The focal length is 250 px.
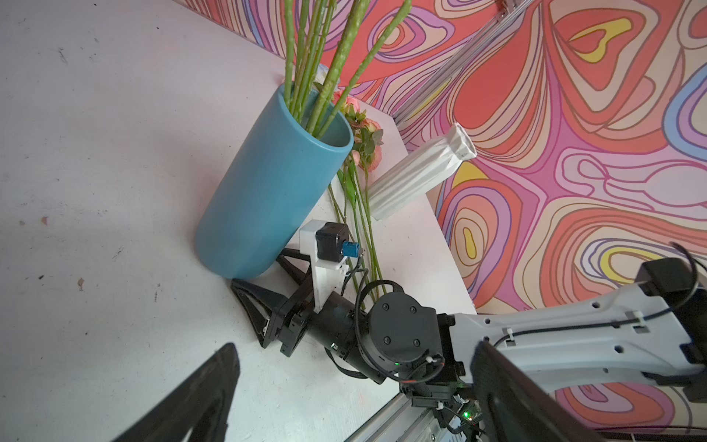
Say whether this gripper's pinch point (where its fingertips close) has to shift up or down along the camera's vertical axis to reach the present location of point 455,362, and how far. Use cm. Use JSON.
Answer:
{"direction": "down", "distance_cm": 9.8}

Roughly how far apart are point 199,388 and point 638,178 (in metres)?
0.818

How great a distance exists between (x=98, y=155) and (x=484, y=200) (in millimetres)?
825

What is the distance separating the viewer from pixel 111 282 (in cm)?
23.4

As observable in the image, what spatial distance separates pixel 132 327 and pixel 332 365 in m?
0.233

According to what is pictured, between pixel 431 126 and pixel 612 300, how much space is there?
745mm

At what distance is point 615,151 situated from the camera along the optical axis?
1.841 ft

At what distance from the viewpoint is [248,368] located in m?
0.278

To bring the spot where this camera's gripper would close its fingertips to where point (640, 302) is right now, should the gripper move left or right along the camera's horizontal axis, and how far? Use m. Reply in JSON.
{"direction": "right", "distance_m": 0.254}

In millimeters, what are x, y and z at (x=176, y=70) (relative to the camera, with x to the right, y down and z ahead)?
(-277, -215, 385)

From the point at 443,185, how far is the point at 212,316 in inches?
29.80

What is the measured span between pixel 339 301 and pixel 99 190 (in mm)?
276

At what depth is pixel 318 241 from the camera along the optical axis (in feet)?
0.815

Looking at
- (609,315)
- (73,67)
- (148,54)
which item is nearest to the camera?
(609,315)

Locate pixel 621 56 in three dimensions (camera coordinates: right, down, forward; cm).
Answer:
(60.5, -34.1, 55.9)

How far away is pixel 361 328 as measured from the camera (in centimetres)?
26.4

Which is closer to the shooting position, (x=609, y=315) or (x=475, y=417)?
(x=609, y=315)

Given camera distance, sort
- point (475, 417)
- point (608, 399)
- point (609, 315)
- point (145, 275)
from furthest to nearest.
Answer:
point (608, 399), point (475, 417), point (145, 275), point (609, 315)

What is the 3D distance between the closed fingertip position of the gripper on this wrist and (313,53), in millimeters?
189

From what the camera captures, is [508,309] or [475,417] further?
[508,309]

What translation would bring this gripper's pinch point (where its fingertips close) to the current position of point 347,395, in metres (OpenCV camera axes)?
(-0.011, 0.180, 0.247)

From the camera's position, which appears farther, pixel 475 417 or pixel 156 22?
pixel 475 417

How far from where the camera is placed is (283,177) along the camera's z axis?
20.6 centimetres

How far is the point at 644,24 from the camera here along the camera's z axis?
1.762ft

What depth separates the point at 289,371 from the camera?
305 millimetres

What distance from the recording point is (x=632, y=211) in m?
0.541

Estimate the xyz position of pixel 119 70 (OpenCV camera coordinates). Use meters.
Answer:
(-0.310, -0.180, 0.325)
